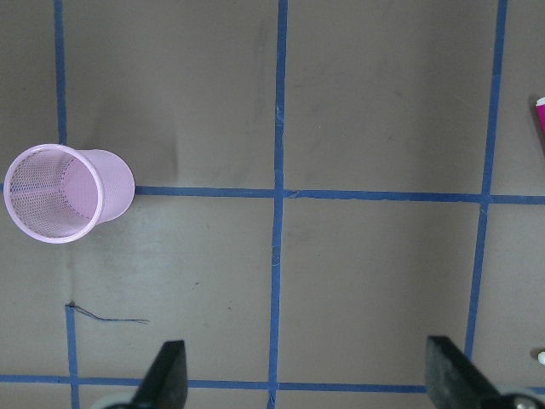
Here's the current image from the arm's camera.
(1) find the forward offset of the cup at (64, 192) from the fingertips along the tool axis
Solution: about 294 mm
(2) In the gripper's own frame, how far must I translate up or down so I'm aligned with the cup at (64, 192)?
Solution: up: 40 mm
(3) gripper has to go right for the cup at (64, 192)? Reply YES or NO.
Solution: NO
